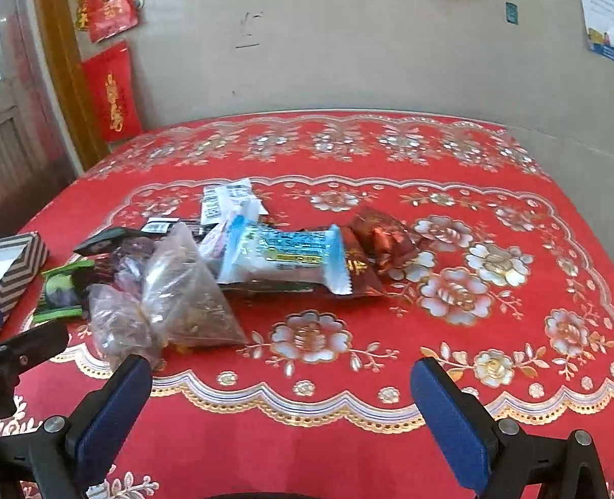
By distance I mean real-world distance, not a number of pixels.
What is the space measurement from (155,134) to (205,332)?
0.603 meters

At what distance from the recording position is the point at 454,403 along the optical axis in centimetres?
7.7

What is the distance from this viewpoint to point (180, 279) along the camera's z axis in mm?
178

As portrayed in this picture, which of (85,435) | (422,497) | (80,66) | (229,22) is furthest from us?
(80,66)

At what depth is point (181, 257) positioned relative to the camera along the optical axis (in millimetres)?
185

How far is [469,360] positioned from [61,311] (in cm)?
31.6

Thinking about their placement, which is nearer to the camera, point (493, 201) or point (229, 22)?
point (493, 201)

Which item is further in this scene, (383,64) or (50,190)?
(50,190)

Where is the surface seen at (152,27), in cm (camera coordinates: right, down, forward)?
(-33.4, -52.1, 51.6)

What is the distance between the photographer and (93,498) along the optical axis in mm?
104

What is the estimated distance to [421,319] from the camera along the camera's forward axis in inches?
7.92

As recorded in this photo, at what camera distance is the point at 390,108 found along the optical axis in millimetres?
597

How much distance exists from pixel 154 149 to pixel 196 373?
499 mm

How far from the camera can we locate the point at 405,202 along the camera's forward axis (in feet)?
1.030

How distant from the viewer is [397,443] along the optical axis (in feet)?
0.452

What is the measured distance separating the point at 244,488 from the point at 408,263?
0.603 ft

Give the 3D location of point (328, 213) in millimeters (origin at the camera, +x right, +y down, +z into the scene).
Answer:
(21, -35, 305)

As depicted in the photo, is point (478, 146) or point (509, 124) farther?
point (509, 124)

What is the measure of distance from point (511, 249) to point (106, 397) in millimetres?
311

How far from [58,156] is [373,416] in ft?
2.925

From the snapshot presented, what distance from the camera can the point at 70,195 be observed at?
0.426 m

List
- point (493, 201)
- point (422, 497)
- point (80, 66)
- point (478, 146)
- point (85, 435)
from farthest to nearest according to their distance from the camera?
point (80, 66), point (478, 146), point (493, 201), point (422, 497), point (85, 435)

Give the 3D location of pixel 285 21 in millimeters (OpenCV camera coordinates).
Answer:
(-31, -462, 507)
